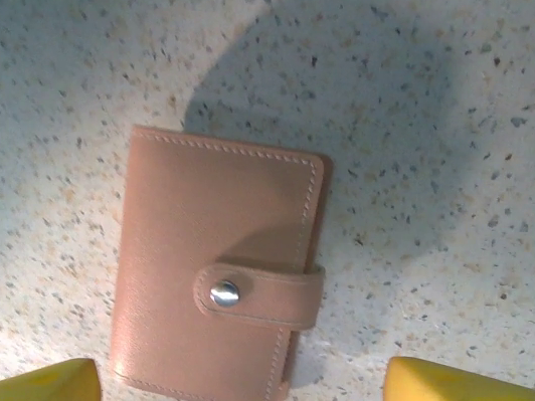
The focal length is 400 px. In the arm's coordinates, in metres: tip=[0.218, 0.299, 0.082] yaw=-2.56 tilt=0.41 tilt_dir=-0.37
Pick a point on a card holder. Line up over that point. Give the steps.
Card holder: pixel (219, 283)
Going straight down, the gripper lands at: (274, 311)
Error right in the picture ≈ -0.019 m
Error up in the picture ≈ 0.010 m
Picture right, in the arm's axes = (cos(yaw), sin(yaw)) = (cos(-2.56), sin(-2.56)) = (-0.836, -0.549)
Picture up, in the arm's axes = (-sin(yaw), cos(yaw)) = (0.549, -0.836)
Move = error right * picture right + error up * picture up = -0.019 * (-0.836, -0.549) + 0.010 * (0.549, -0.836) = (0.021, 0.002) m
Goal = tip + move = (0.218, 0.299) + (0.021, 0.002) = (0.239, 0.301) m
Distance to move = sqrt(0.021^2 + 0.002^2) = 0.021 m
Lined up already (within 0.02 m)? 0.021 >= 0.02, so no
